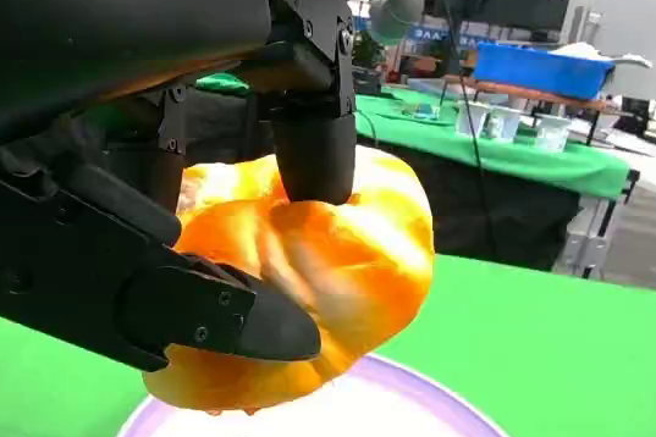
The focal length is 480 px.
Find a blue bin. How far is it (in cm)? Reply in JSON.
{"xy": [536, 70], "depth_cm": 88.7}
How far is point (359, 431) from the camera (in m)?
0.258
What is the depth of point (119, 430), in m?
0.244
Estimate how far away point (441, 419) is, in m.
0.261
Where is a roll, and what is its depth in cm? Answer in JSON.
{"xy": [359, 264], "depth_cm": 13.9}
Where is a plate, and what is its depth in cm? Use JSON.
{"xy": [371, 435], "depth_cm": 25.8}
